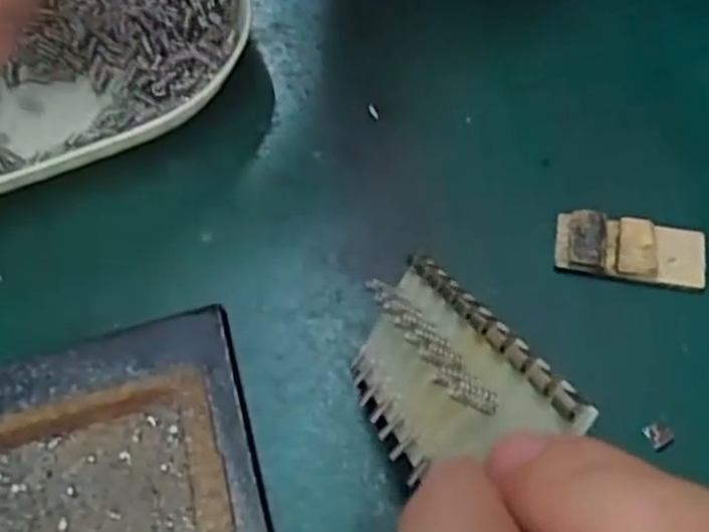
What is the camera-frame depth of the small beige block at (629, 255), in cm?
21.1
